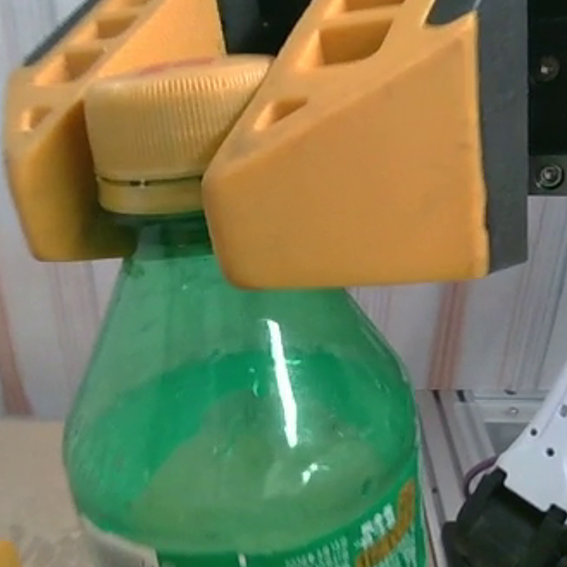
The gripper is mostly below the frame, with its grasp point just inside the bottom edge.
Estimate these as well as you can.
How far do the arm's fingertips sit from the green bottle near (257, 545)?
0.7 centimeters
